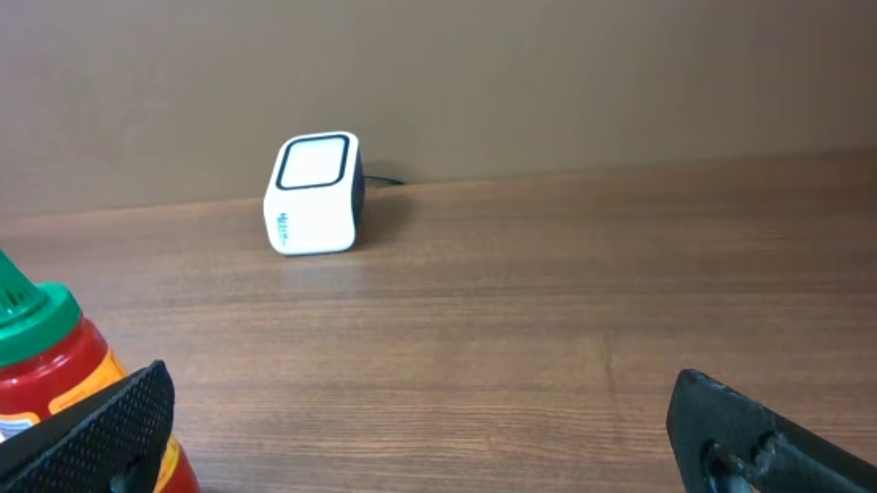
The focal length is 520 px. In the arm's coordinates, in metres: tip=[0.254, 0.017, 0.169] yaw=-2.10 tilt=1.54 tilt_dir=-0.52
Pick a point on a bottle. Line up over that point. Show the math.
Bottle: pixel (38, 357)
Where the gripper would land: below the picture
Gap right in the picture ≈ -0.151 m
Gap up in the picture ≈ 0.075 m
Picture right, in the arm's axes = (cos(yaw), sin(yaw)) = (cos(-2.10), sin(-2.10)) = (-0.505, -0.863)
Picture up, in the arm's axes = (-sin(yaw), cos(yaw)) = (0.863, -0.505)
Move = gap right * picture right + gap up * picture up = -0.151 * (-0.505, -0.863) + 0.075 * (0.863, -0.505) = (0.141, 0.092) m
Goal = tip + move = (0.254, 0.017) + (0.141, 0.092) = (0.395, 0.109) m
Distance to move = sqrt(0.141^2 + 0.092^2) = 0.168 m
Already lined up (within 0.02 m)? 0.168 >= 0.02, so no
